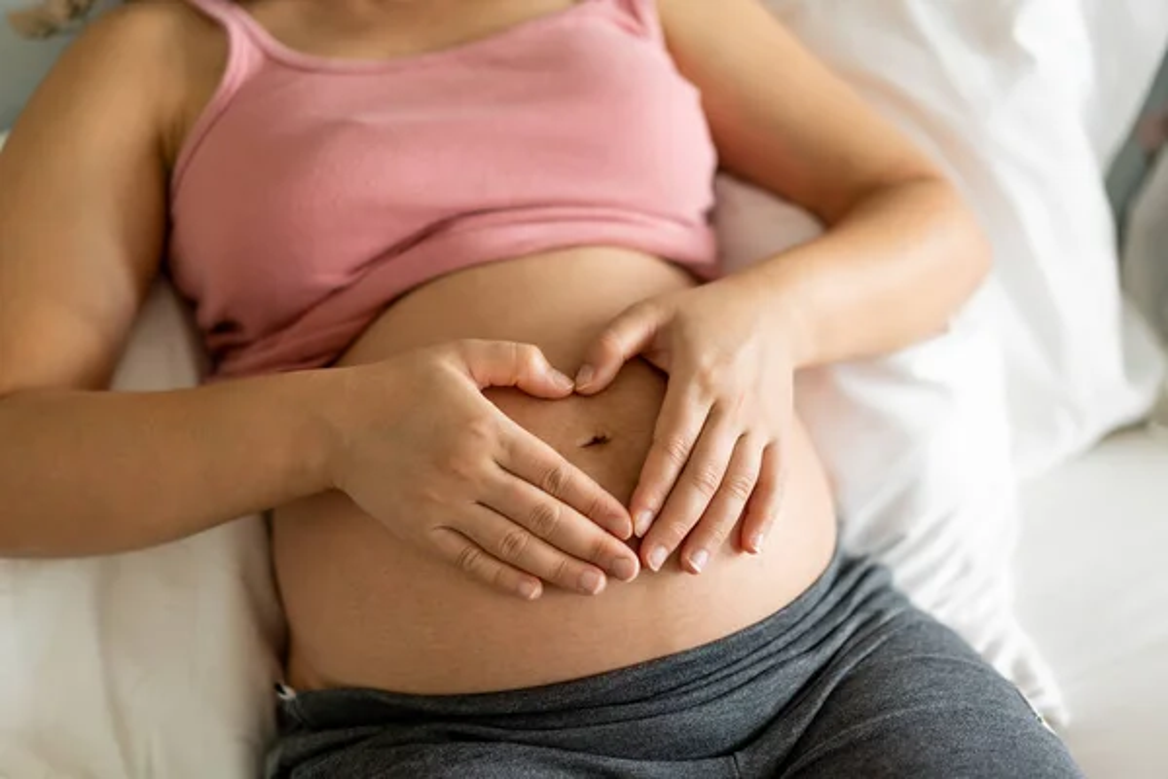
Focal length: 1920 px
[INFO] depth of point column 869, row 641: 104.3 cm
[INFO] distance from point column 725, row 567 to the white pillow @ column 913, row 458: 18.2 cm
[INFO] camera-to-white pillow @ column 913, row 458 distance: 113.4 cm
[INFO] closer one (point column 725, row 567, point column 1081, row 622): point column 725, row 567
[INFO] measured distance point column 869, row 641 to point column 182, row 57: 51.9 cm
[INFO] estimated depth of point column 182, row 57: 112.6 cm
